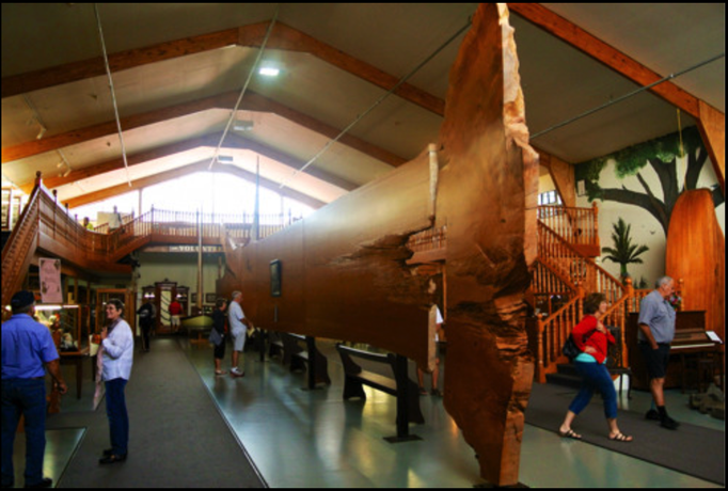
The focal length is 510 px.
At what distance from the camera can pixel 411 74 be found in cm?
1012

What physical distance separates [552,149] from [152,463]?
37.8 ft

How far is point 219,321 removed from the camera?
8430mm

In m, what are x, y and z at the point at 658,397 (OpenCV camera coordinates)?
(2.89, 1.49, 4.99)

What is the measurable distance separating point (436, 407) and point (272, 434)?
2082 millimetres

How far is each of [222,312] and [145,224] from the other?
37.3 ft

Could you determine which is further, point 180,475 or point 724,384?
point 724,384

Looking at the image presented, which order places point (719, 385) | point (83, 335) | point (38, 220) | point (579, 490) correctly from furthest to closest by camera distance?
point (83, 335) → point (38, 220) → point (719, 385) → point (579, 490)

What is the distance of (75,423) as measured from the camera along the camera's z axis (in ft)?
16.8

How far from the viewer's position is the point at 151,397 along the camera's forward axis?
6.48 m

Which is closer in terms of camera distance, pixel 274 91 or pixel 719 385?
pixel 719 385

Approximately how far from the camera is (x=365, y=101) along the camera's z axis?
12977mm

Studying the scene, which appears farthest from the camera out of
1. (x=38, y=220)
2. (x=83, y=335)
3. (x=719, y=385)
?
(x=83, y=335)

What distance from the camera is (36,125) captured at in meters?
10.5

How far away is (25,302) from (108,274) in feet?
53.7

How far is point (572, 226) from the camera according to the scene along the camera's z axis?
11.8 meters

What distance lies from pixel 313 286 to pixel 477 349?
2.48 m

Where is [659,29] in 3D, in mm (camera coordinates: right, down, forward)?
(4627, -3389, 7957)

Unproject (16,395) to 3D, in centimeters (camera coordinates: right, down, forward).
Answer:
(-220, 95, 321)

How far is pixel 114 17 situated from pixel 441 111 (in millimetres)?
6781

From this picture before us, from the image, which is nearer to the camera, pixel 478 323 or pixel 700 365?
pixel 478 323

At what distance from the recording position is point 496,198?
7.69ft

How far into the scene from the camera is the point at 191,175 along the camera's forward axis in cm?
2264
